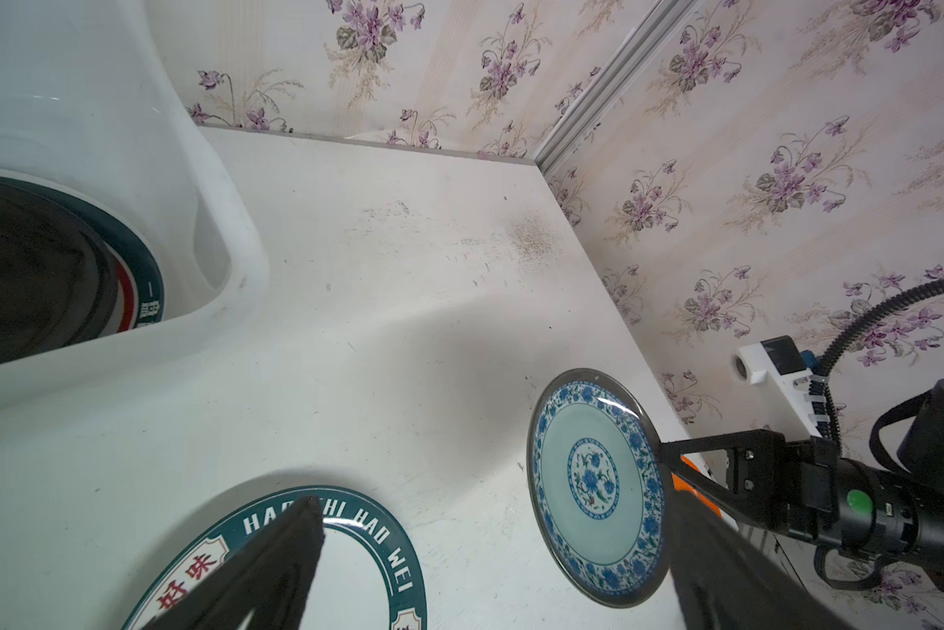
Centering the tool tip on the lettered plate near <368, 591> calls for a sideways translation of 10 centimeters left.
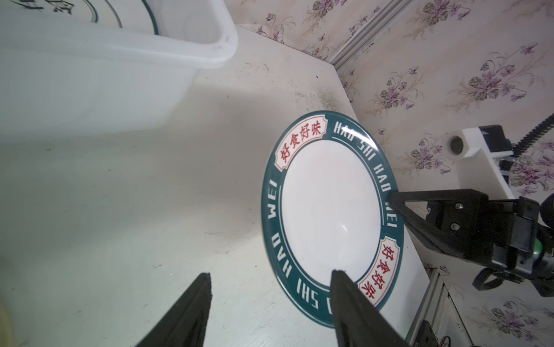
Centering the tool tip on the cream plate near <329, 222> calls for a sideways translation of 5 centimeters right.
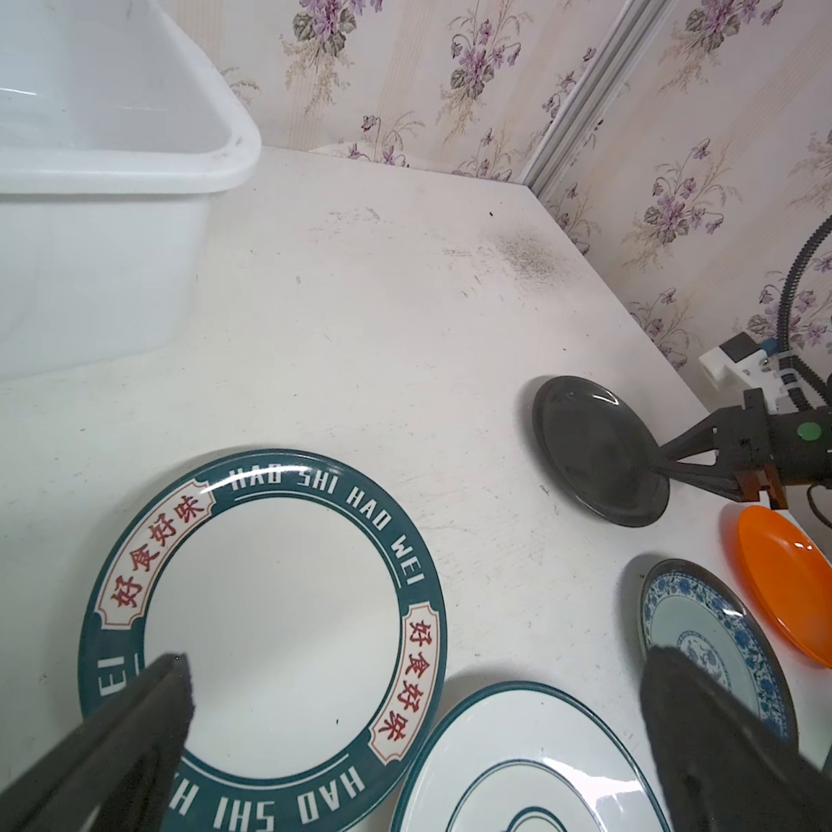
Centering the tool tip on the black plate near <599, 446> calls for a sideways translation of 18 centimeters right.
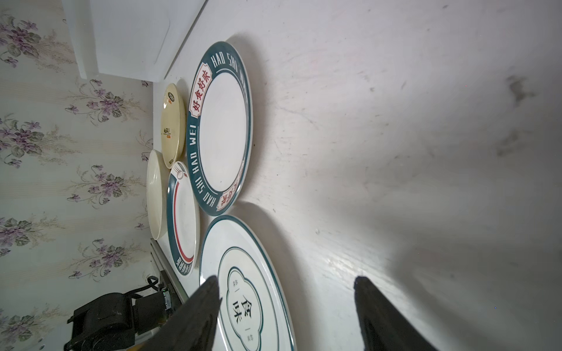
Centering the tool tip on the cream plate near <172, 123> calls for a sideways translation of 24 centimeters left.
